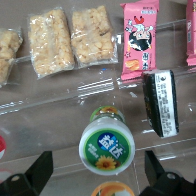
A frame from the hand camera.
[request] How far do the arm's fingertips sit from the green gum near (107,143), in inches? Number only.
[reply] 0.6
